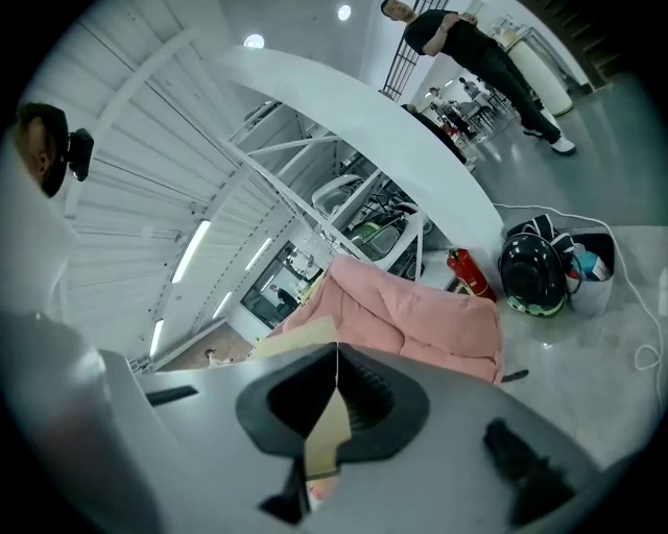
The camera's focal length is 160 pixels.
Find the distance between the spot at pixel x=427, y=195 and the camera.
714 mm

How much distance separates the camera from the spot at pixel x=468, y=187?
626 mm

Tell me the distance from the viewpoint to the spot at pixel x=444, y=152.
599 mm

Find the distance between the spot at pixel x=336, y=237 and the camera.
869 mm

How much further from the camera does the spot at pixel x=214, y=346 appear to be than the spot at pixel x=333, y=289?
3447 mm

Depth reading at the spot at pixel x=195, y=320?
4073 mm

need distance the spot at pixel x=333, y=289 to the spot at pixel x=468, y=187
894 mm

